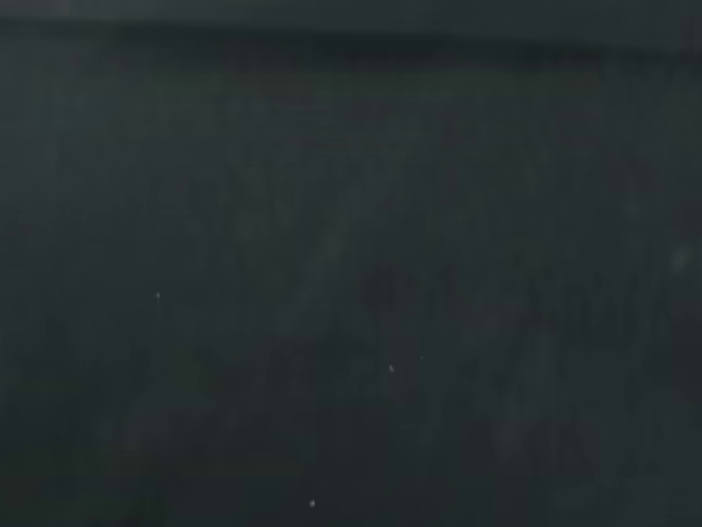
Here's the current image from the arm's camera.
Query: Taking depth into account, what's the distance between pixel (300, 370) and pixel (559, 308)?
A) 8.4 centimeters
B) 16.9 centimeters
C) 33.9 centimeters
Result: A)
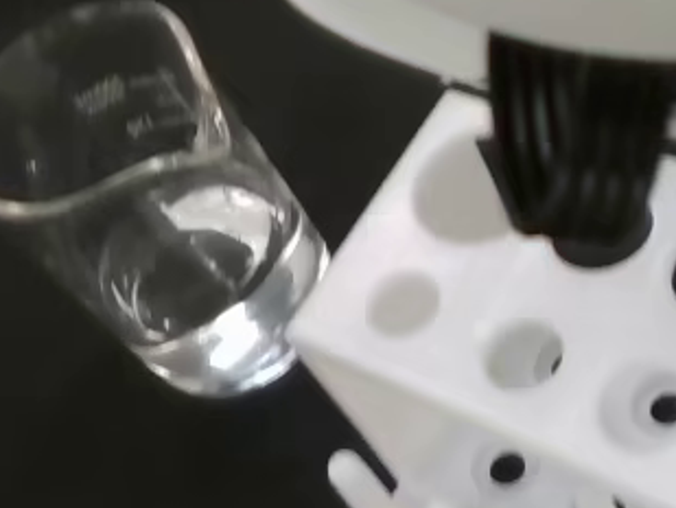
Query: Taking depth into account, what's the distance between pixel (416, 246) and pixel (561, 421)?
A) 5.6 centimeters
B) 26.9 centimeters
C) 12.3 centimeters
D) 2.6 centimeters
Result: A)
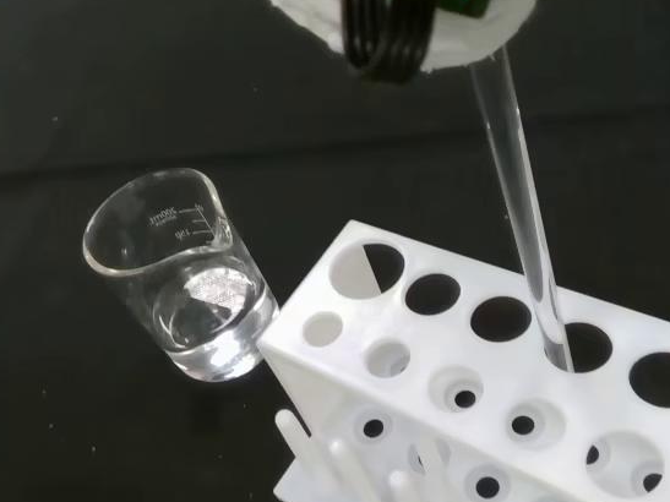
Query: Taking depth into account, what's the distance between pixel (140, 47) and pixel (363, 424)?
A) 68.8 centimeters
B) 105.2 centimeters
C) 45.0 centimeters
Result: C)
